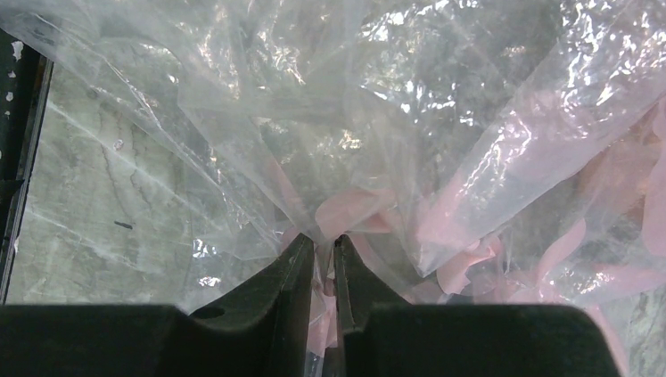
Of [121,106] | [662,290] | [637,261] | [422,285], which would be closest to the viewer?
[637,261]

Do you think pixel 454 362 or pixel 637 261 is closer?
pixel 454 362

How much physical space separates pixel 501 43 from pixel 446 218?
0.322ft

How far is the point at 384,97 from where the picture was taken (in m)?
0.157

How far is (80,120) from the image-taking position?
0.141m

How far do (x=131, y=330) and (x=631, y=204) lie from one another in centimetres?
13.2

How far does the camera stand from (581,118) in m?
0.100

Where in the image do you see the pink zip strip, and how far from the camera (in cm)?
(349,210), 16.7 cm

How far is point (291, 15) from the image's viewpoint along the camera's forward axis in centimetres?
14.6

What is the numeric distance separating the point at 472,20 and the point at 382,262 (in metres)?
0.109

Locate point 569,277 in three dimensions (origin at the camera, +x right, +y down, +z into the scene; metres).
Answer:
(0.080, 0.030, 0.128)

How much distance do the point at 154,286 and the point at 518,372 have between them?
0.524 ft

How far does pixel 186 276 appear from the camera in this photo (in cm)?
16.1

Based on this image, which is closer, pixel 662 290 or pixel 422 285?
pixel 422 285

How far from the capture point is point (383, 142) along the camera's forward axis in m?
0.162

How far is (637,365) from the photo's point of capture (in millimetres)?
223

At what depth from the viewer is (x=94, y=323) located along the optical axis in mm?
33

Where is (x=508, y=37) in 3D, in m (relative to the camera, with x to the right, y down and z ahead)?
(0.073, -0.063, 0.161)
